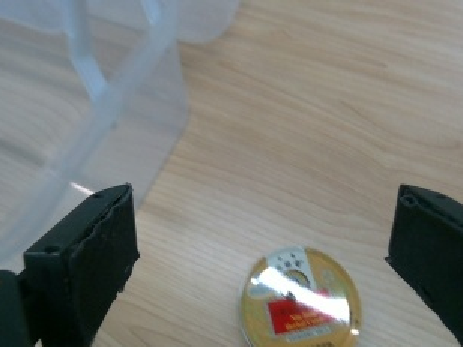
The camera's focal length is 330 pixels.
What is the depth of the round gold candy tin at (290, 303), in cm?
18.6
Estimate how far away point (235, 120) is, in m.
0.27
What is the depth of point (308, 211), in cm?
23.6
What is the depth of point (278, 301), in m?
0.18
